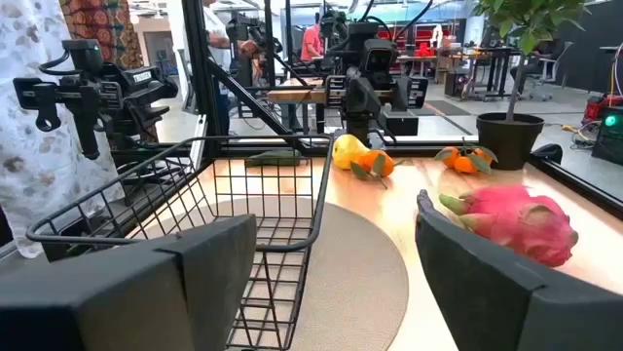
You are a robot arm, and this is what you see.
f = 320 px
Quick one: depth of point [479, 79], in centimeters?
483.3 cm
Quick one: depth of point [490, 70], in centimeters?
474.6 cm
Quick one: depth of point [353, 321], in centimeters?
29.6 cm
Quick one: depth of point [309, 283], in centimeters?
34.6 cm
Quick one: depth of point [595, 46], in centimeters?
389.9 cm
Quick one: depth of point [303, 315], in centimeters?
30.6 cm
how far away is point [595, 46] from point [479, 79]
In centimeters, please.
133.1 cm
